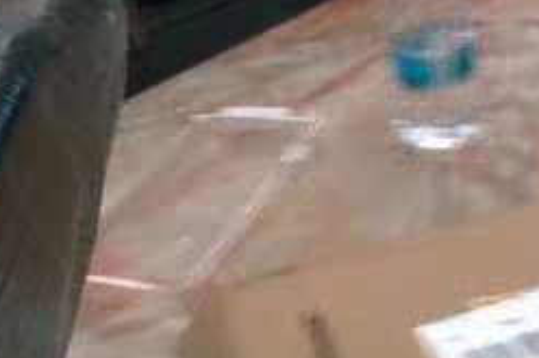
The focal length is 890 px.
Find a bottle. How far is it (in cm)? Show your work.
Pixel: (433, 44)
Opposite edges: (389, 35), (474, 29)
Size in the image = √((474 - 389)² + (35 - 29)²) = 85 px
Real size ≈ 4.9 cm
Depth = focal length · real size / size in the image = 890 · 4.9 / 85 = 51.3 cm
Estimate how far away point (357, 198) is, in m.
0.492
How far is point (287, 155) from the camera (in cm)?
55.0
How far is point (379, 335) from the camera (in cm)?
35.6
